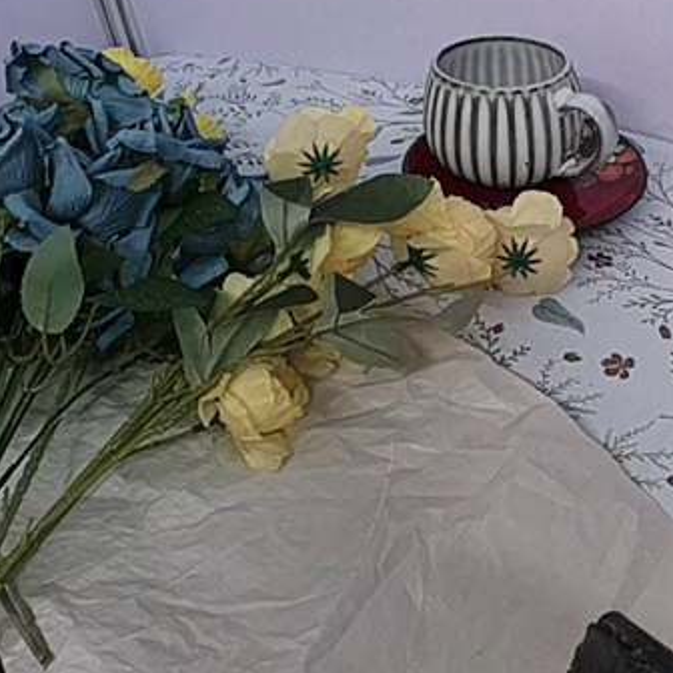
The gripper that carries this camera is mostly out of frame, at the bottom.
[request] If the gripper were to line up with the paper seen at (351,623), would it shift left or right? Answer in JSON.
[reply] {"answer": "right"}
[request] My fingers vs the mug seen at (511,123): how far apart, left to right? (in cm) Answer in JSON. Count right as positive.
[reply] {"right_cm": 12.8}
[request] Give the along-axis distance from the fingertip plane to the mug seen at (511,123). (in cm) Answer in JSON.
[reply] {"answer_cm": 30.8}
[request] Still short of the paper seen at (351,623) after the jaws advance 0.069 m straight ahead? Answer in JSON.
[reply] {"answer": true}
